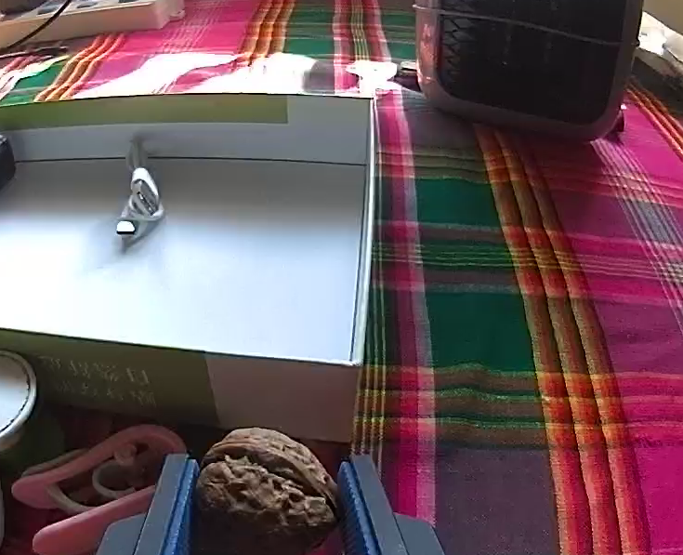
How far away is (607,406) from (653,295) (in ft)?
0.222

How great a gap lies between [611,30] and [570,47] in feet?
0.081

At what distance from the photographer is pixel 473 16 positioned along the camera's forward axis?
258mm

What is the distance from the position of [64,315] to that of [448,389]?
135mm

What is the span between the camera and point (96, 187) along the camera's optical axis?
0.245 m

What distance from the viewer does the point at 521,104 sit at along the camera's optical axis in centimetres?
28.1

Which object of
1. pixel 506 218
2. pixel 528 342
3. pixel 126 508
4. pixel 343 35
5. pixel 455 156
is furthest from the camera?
pixel 343 35

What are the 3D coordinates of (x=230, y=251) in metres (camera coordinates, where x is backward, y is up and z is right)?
(-0.215, 0.010, -0.042)

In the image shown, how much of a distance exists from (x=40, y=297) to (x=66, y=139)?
103 mm

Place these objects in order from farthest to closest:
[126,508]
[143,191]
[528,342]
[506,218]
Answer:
[506,218] > [143,191] > [528,342] > [126,508]

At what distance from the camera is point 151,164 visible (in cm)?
25.9

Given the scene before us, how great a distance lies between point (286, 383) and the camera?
5.47 inches

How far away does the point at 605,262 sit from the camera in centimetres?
22.5

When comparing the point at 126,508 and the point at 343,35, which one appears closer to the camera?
the point at 126,508

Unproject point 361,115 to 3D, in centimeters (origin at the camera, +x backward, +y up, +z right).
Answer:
(-24.3, 7.0, 1.0)

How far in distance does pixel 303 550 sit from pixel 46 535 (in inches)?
2.61

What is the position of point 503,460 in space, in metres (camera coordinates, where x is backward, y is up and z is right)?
(-0.157, -0.052, 0.048)

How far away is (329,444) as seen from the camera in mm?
157

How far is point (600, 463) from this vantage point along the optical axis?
0.156 m

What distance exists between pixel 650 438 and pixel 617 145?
203 millimetres

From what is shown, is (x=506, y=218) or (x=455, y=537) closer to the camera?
(x=455, y=537)

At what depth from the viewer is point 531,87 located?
0.273m

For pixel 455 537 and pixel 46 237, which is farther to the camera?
pixel 46 237
